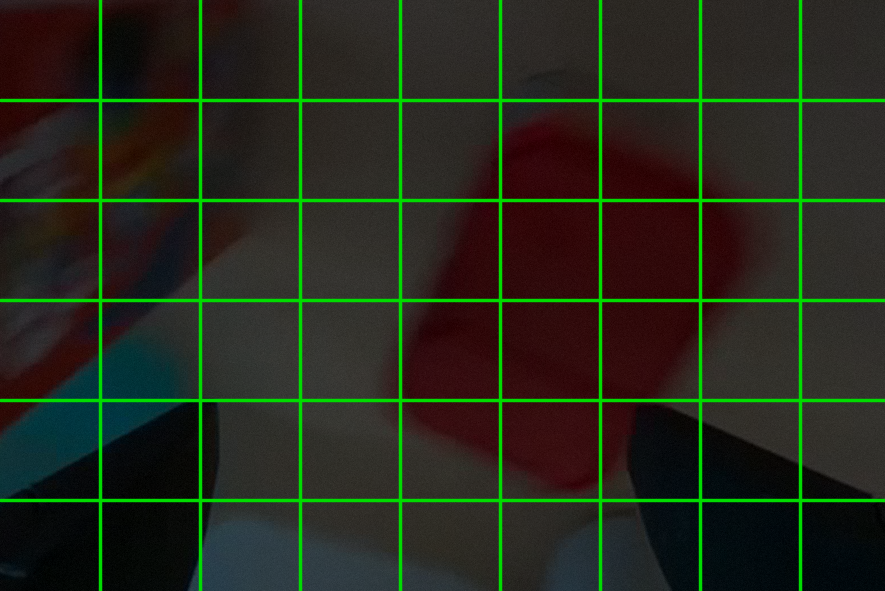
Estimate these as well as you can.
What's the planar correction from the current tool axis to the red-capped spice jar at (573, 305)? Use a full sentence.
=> In the wrist camera view, aligning the jaws with the red-capped spice jar at (573, 305) takes a move of 1.1 inches to the right and 0.5 inches up.
